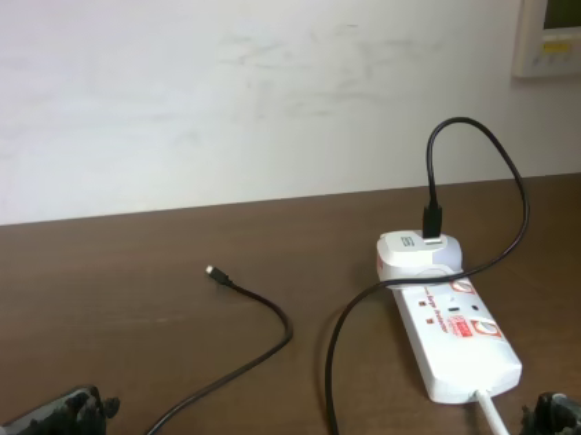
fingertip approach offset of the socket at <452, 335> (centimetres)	19.6
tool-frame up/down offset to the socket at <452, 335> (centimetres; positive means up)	-12.1
